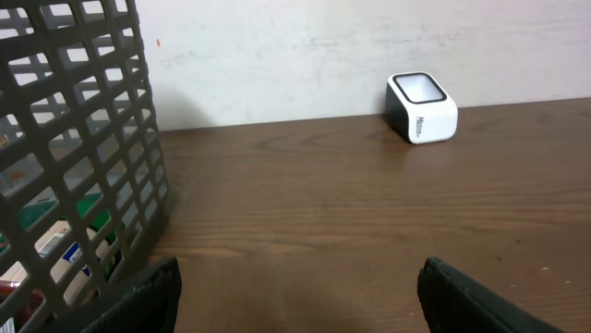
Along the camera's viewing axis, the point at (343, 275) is 0.288 meters out.
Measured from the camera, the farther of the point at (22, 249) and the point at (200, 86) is the point at (200, 86).
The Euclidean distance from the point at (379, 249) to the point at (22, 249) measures 0.282 meters.
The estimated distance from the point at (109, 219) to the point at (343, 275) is 0.212 meters.
